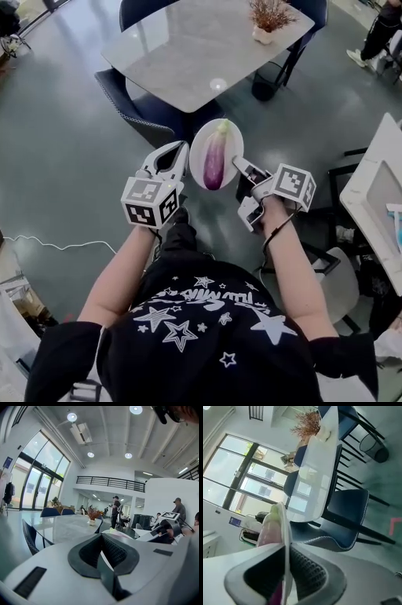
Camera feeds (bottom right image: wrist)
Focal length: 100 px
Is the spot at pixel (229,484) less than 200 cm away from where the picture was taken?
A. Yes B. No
B.
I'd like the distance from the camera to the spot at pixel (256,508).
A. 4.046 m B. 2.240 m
A.
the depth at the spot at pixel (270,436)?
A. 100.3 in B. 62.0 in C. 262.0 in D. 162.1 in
D.
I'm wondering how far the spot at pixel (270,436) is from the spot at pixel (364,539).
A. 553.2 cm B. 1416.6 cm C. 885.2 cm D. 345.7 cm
A.
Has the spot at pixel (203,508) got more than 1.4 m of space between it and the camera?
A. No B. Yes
B.
